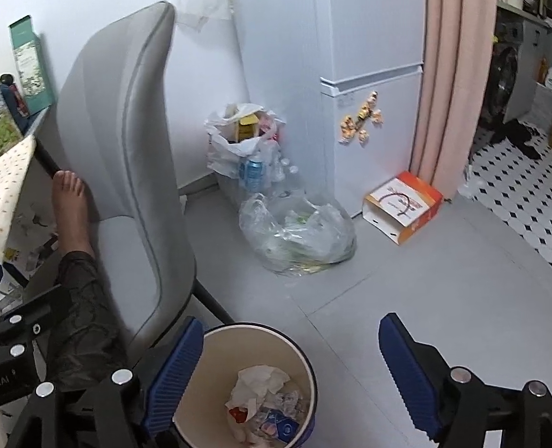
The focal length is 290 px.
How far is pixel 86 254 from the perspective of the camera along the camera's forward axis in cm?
52.8

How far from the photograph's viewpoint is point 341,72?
0.704 meters

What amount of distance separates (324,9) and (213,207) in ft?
3.143

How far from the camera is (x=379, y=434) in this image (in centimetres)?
61.6

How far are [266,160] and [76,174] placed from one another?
2.032 ft

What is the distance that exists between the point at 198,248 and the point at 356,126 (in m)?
0.756

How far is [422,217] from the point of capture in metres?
1.025

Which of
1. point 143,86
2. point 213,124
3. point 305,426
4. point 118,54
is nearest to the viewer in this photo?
point 143,86

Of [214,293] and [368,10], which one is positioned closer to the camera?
[368,10]

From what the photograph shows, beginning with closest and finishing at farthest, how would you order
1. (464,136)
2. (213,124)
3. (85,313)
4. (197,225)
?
(85,313) < (464,136) < (213,124) < (197,225)

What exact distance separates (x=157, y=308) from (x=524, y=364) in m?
1.099

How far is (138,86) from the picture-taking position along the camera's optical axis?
31.1cm

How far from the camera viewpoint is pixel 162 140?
1.283ft

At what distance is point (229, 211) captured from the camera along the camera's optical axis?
50.47 inches

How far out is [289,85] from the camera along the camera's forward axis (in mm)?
881

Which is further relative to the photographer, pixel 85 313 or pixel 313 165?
pixel 313 165

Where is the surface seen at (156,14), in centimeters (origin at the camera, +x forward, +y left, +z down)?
(31.1, 17.2, -29.9)

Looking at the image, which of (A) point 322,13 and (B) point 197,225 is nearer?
(A) point 322,13

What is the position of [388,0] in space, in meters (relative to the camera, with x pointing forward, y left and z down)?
(0.617, -0.313, -0.656)

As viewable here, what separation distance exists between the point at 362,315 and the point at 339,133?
572mm

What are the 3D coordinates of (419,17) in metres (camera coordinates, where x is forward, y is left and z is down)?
(0.713, -0.466, -0.703)

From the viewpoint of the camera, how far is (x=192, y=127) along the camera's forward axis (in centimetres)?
117.9

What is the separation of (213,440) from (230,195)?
3.211 feet
